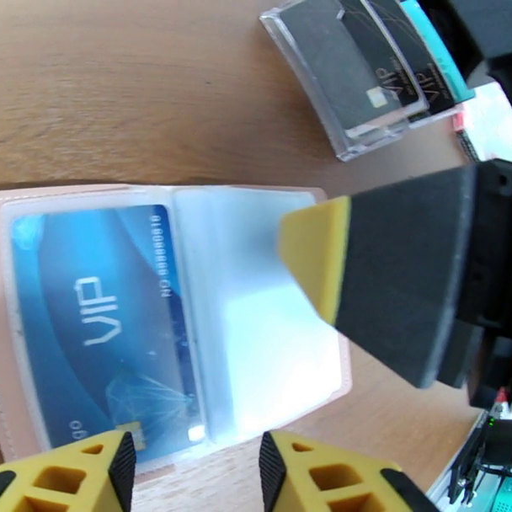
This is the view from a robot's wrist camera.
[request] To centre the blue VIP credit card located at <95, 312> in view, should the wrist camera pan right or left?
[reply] left
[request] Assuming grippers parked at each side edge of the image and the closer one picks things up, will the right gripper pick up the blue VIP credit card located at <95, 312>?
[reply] no
